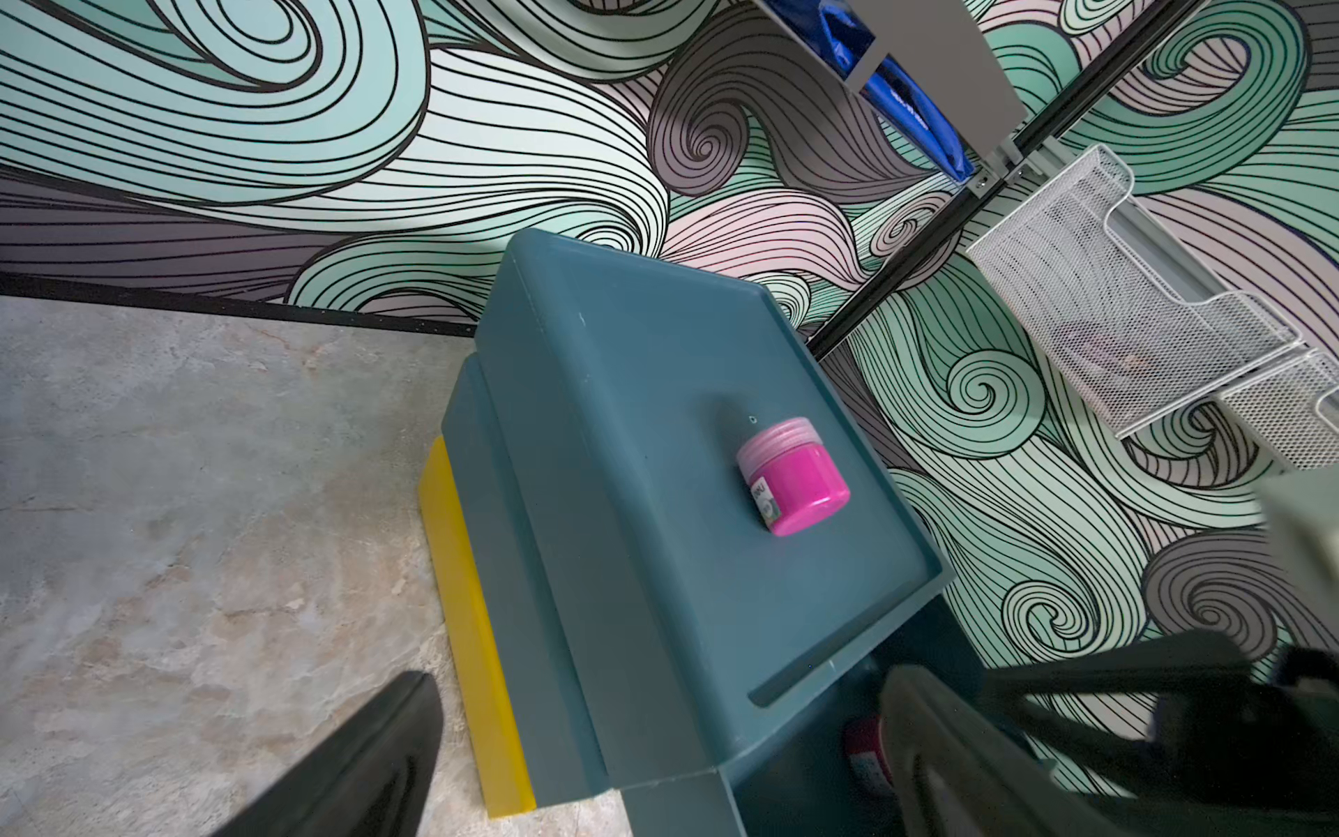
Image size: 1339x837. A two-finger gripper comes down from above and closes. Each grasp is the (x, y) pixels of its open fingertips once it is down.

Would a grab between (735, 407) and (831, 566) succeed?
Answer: Yes

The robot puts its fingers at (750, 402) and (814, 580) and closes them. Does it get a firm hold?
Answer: Yes

